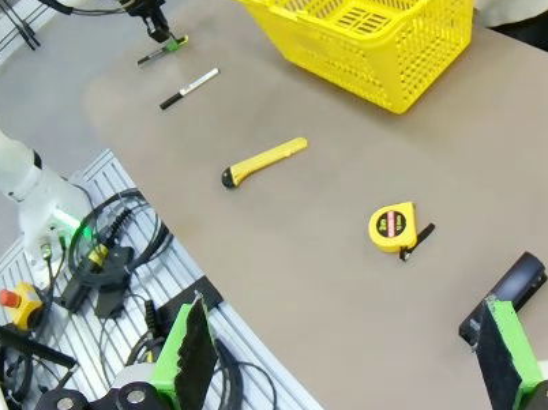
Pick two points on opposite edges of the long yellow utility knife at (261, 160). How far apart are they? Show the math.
True size ≈ 14.3 cm
Edge pixels: (222, 182), (303, 137)
Size in pixels = √((303 - 222)² + (182 - 137)²) = 93 px
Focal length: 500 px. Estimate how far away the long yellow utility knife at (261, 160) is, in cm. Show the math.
Depth = focal length · true size / size in pixels = 500 · 14.3 / 93 = 76.9 cm
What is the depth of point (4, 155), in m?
0.812
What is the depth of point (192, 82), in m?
0.942
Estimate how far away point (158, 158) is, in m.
0.847
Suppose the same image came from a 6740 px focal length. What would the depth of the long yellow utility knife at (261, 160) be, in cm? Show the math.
Depth = focal length · true size / size in pixels = 6740 · 14.3 / 93 = 1036.4 cm
